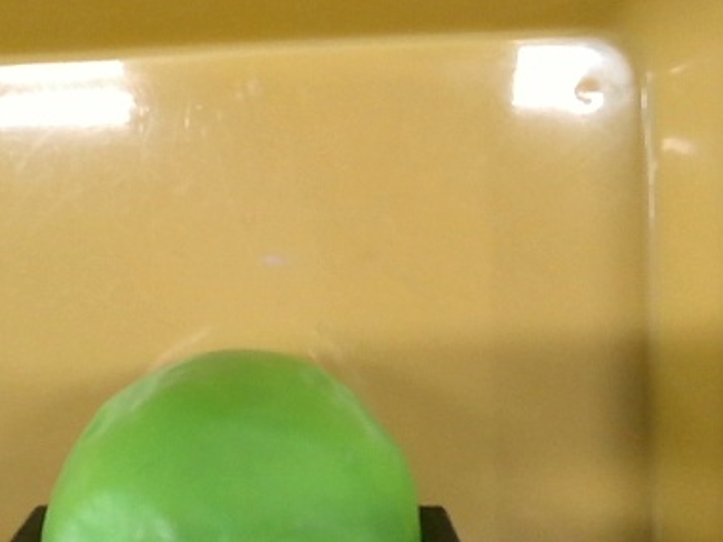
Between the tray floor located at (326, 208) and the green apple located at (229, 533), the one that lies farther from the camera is the tray floor.
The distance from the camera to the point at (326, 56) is 18.2cm.
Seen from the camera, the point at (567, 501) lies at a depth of 19.2cm.
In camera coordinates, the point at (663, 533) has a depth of 19.4cm.
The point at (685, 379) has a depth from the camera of 18.5cm.
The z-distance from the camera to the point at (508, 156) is 18.8cm.
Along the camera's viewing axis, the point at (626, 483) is 19.4cm out.
